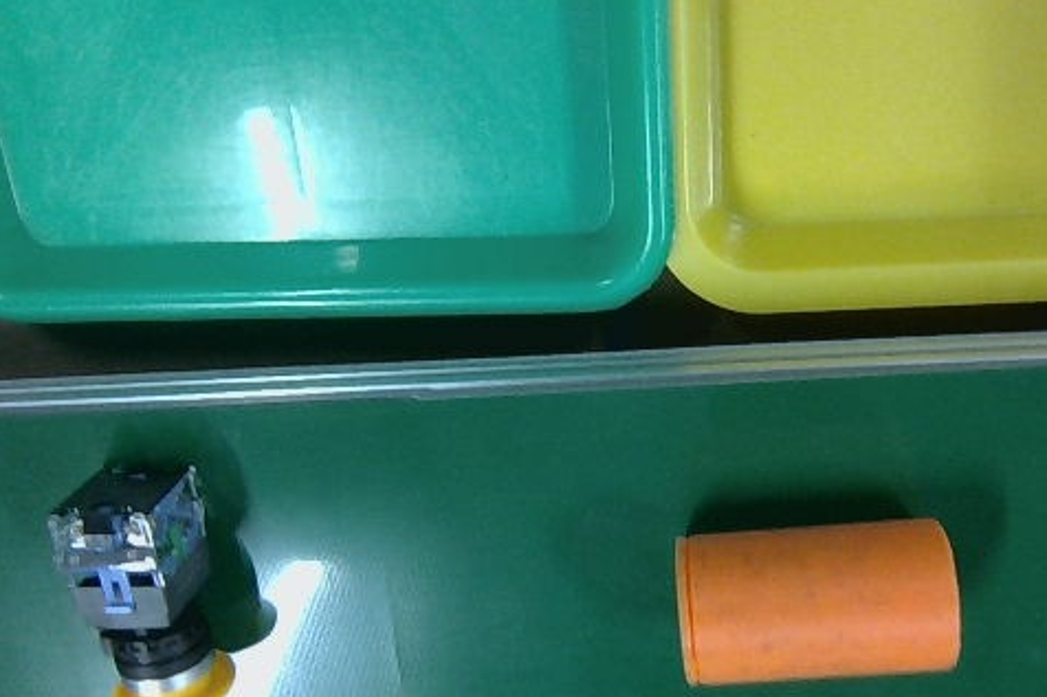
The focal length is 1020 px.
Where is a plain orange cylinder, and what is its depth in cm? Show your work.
Pixel: (834, 599)
Edge pixels: (681, 613), (958, 593)
Size in pixels = sqrt((958 - 681)^2 + (613 - 593)^2) = 278 px
Real size ≈ 8.1 cm
Depth = focal length * real size / size in pixels = 1020 * 8.1 / 278 = 29.7 cm
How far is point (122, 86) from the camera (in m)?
0.339
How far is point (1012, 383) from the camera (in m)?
0.307
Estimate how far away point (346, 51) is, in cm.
33.3
